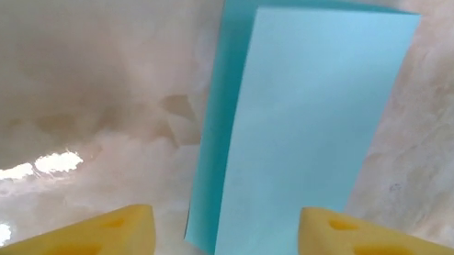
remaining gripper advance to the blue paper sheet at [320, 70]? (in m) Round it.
0.06 m.

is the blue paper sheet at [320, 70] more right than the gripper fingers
Yes.

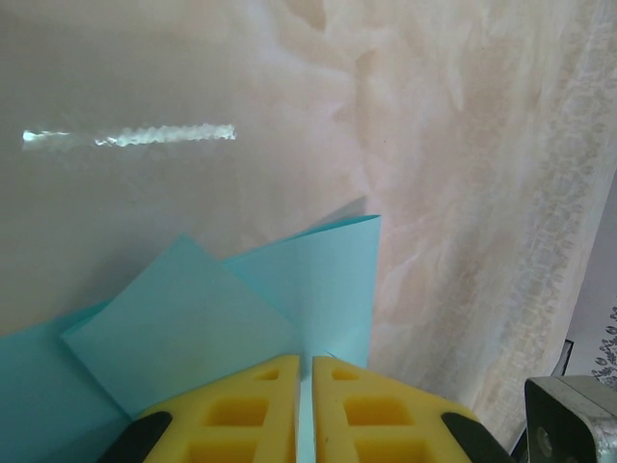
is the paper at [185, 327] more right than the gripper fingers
No.

